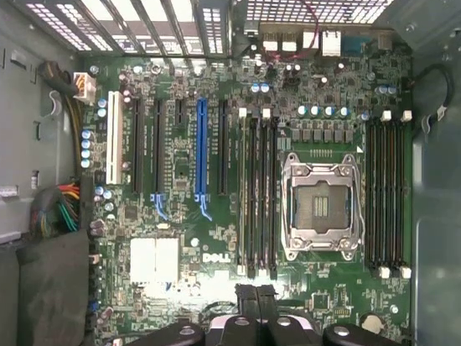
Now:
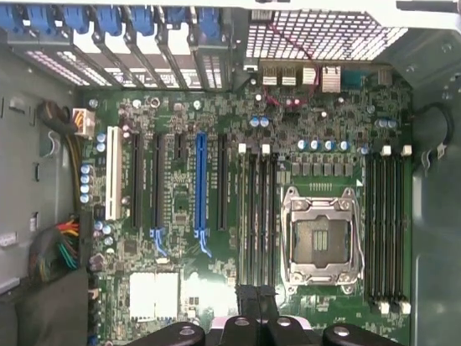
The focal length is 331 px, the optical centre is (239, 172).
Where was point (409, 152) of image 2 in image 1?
[409, 117]
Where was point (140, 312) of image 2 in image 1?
[140, 278]
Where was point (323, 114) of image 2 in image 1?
[324, 80]
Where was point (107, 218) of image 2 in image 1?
[108, 183]
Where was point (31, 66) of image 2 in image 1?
[32, 23]
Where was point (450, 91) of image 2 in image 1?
[450, 52]
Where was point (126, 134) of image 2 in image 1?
[127, 99]
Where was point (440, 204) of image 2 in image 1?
[440, 166]
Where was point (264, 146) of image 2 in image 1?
[265, 111]
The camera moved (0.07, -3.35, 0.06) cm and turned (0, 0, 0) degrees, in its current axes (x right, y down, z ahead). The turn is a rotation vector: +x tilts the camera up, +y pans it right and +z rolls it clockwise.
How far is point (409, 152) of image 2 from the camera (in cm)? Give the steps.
In image 1: (409, 117)
Lens distortion: small
Corrected for the turn = (409, 117) rotated by (0, 0, 0) degrees = (409, 117)
Shift in y = 117 - 152 = -35 px
Pixels from centre = 117 - 172 = -55 px
Depth = (focal length * move down - pixels from centre * move ahead) / shift = (331 * (-3.35) - (-55) * 0.06) / (-35) = (-1108.85 - (-3.3)) / (-35) = -1105.55 / (-35) = 31.6 cm
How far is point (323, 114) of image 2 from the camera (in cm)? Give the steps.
In image 1: (324, 80)
Lens distortion: small
Corrected for the turn = (324, 80) rotated by (0, 0, 0) degrees = (324, 80)
Shift in y = 80 - 114 = -34 px
Pixels from centre = 80 - 172 = -92 px
Depth = (focal length * move down - pixels from centre * move ahead) / shift = (331 * (-3.35) - (-92) * 0.06) / (-34) = (-1108.85 - (-5.52)) / (-34) = -1103.33 / (-34) = 32.5 cm
